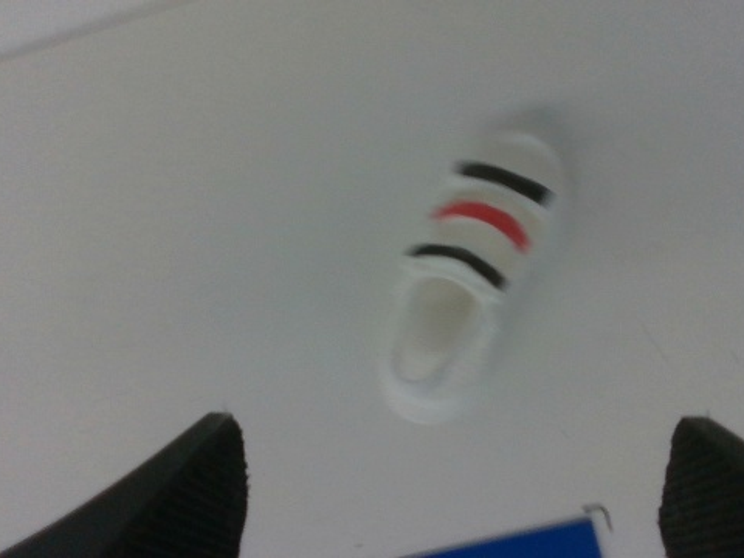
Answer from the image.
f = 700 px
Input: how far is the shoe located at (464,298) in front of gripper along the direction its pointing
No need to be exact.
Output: About 17 centimeters.
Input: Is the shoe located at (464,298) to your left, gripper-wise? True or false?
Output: False.
